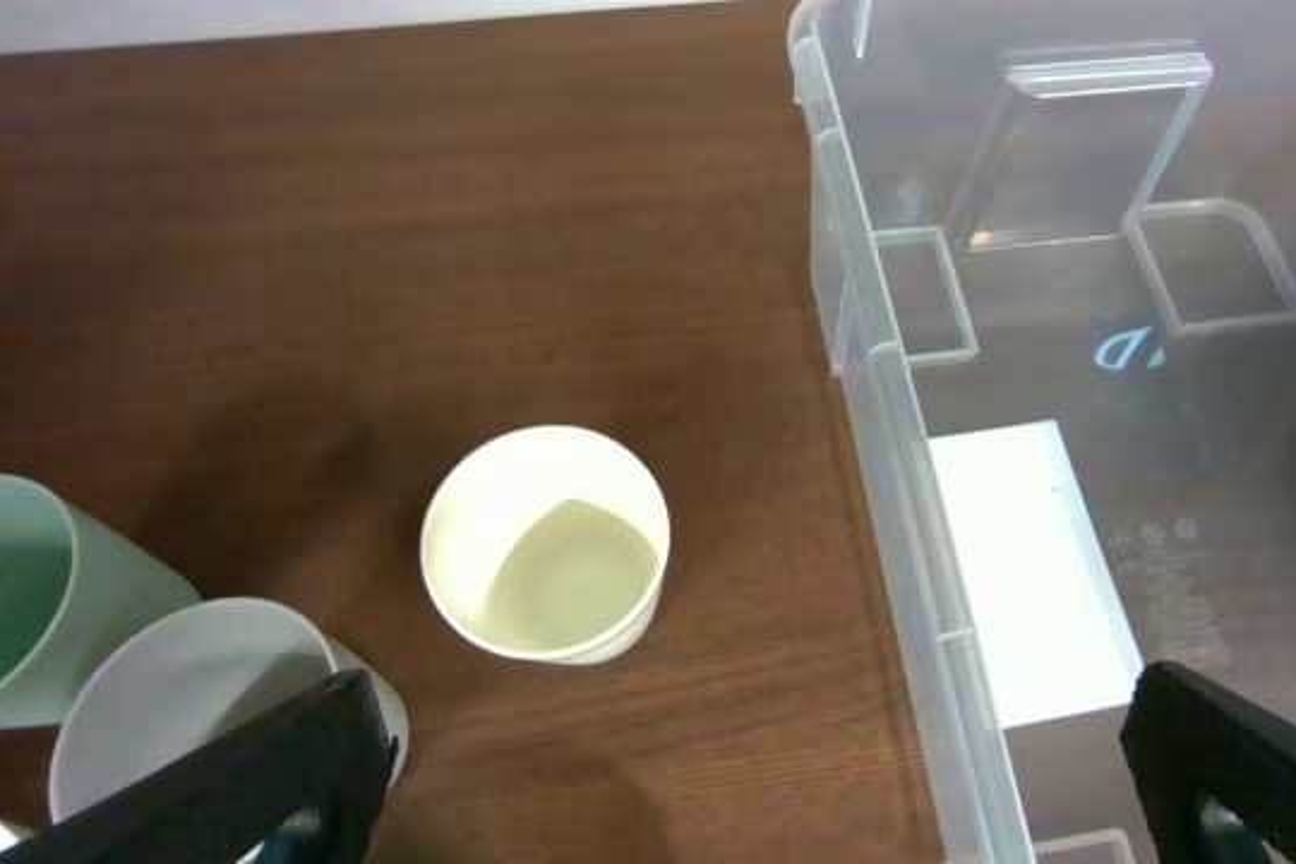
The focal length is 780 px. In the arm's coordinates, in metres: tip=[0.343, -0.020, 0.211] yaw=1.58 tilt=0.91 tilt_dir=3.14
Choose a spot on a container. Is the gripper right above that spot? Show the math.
Container: pixel (1172, 202)
Where the gripper would land: (750, 781)
Error right in the picture ~ 0.216 m
Error up in the picture ~ 0.277 m
Picture right, in the arm's axes = (cos(yaw), sin(yaw)) = (cos(1.58), sin(1.58)) = (-0.009, 1.000)
Picture up, in the arm's axes = (-sin(yaw), cos(yaw)) = (-1.000, -0.009)
Move = error right * picture right + error up * picture up = 0.216 * (-0.009, 1.000) + 0.277 * (-1.000, -0.009) = (-0.279, 0.214) m
Goal = tip + move = (0.343, -0.020) + (-0.279, 0.214) = (0.064, 0.194) m
Length of the move = sqrt((-0.279)**2 + 0.214**2) = 0.352 m
Lined up (within 0.02 m)? 0.352 >= 0.02, so no
